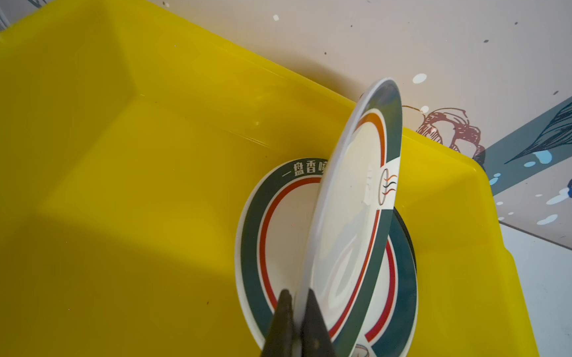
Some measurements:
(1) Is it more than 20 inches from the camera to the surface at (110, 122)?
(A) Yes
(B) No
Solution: (B) No
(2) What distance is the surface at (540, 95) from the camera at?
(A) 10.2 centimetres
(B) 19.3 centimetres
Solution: (B) 19.3 centimetres
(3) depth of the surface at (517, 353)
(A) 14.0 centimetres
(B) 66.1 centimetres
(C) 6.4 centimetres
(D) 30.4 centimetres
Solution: (A) 14.0 centimetres
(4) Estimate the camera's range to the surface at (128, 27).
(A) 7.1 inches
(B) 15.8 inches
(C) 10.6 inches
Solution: (A) 7.1 inches
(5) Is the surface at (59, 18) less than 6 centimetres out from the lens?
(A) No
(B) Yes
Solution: (A) No
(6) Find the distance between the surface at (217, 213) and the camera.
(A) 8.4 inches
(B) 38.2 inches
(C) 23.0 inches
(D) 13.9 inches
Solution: (A) 8.4 inches
